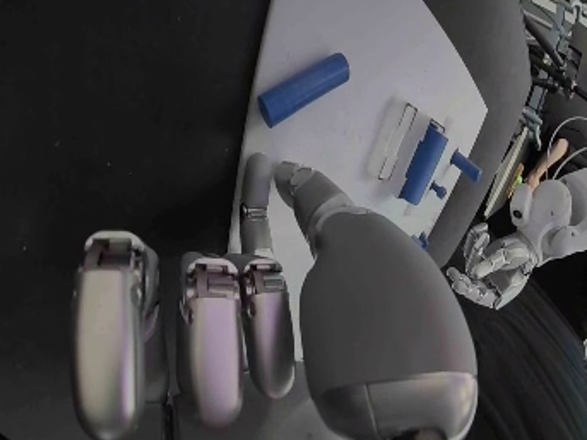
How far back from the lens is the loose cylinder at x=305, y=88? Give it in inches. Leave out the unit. 4.3
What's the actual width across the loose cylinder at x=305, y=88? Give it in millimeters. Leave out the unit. 15
